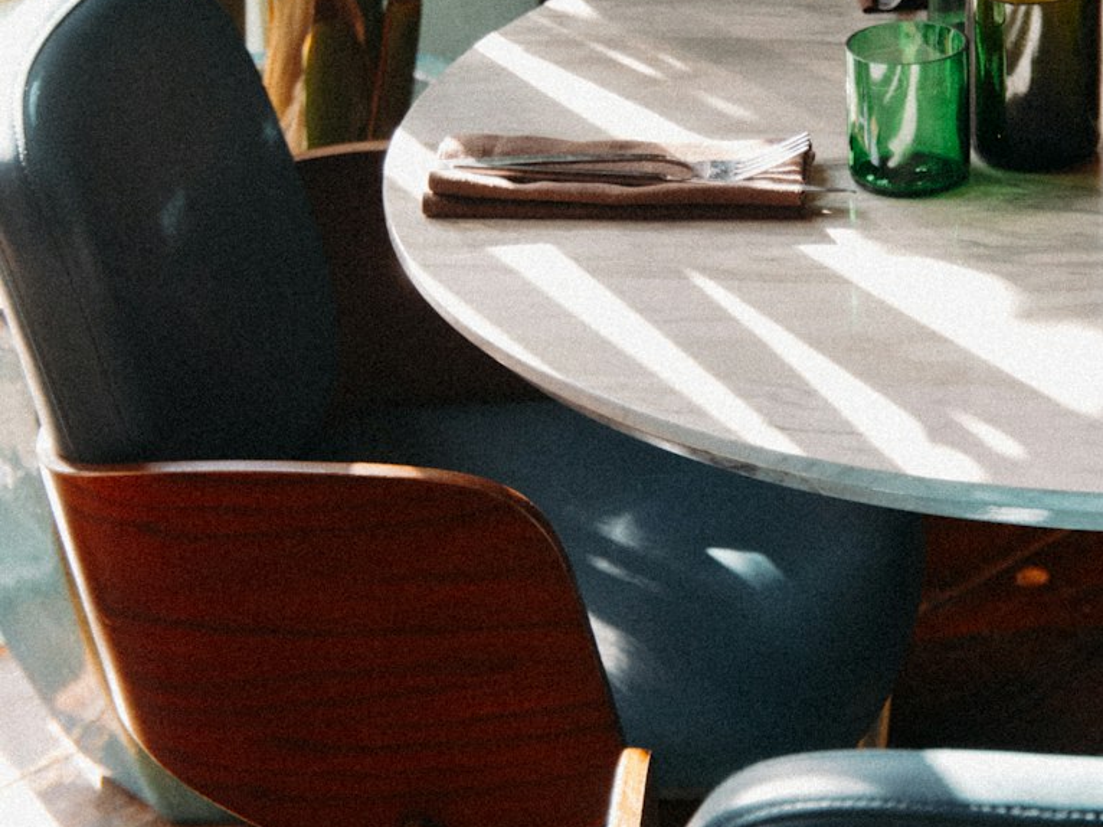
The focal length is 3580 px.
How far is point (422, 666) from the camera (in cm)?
208.8
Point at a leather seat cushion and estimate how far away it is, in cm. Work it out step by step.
Location: (691, 579)
Endpoints: (350, 415), (886, 696)
Span in pixels = √((886 - 350)² + (696 - 415)²) = 605 px
Real span ≈ 38.3 cm
Distance = focal length × real span / span in pixels = 3580 × 38.3 / 605 = 226.6 cm
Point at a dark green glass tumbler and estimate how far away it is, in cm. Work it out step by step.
Location: (1037, 79)
Endpoints: (1033, 170), (1038, 5)
Span in pixels = √((1038 - 1033)² + (170 - 5)²) = 165 px
Real span ≈ 10.1 cm
Distance = focal length × real span / span in pixels = 3580 × 10.1 / 165 = 219.1 cm
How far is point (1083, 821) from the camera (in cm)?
149.9
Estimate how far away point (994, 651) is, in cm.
299.4
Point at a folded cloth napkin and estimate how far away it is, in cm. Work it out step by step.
Location: (591, 183)
Endpoints: (431, 175), (801, 183)
Span in pixels = √((801 - 431)² + (183 - 175)²) = 370 px
Real span ≈ 22.5 cm
Distance = focal length × real span / span in pixels = 3580 × 22.5 / 370 = 217.7 cm
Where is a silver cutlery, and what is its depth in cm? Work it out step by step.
Location: (642, 166)
Endpoints: (478, 166), (805, 149)
Span in pixels = √((805 - 478)² + (166 - 149)²) = 327 px
Real span ≈ 20.0 cm
Distance = focal length × real span / span in pixels = 3580 × 20.0 / 327 = 219.0 cm
